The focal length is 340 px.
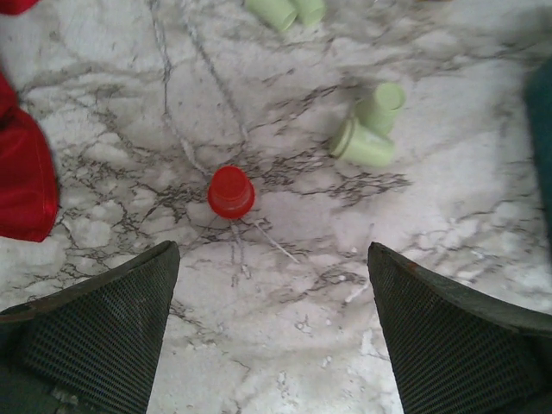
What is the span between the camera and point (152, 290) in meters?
0.12

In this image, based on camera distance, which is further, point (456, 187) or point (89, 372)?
point (456, 187)

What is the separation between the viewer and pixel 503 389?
0.06 m

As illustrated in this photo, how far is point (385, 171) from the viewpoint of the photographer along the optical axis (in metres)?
0.28

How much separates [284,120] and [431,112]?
5.17 inches

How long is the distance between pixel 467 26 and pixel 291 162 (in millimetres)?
225

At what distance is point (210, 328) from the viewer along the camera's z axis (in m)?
0.24

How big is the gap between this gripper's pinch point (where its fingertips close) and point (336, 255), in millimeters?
125

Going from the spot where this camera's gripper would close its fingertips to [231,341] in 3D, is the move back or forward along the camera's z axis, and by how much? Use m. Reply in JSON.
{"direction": "forward", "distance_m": 0.093}

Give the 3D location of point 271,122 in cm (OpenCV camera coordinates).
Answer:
(-0.4, -7.3, 28.9)

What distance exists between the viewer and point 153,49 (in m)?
0.30

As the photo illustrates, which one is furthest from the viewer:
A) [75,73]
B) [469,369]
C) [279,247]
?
[75,73]

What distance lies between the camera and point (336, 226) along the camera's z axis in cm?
26.7

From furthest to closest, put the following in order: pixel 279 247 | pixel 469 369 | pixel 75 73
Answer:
pixel 75 73 > pixel 279 247 > pixel 469 369

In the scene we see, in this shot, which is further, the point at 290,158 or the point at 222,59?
the point at 222,59

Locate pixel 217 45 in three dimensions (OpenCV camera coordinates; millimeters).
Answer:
(-53, -149, 308)

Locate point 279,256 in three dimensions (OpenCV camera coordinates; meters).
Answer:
(0.003, 0.037, 0.260)

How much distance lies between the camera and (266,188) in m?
0.27

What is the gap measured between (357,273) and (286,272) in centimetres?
5.4

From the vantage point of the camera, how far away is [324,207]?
0.27 metres

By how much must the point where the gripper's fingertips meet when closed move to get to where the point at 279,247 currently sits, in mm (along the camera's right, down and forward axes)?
(9, 12, 112)

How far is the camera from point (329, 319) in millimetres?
249

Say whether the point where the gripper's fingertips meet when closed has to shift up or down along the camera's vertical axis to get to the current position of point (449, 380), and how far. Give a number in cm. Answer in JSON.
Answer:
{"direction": "down", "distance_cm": 2.2}

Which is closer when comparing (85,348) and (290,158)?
(85,348)

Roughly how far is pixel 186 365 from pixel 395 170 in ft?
0.73

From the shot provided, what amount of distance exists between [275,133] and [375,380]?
8.09 inches

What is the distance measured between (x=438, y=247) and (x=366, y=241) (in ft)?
0.19
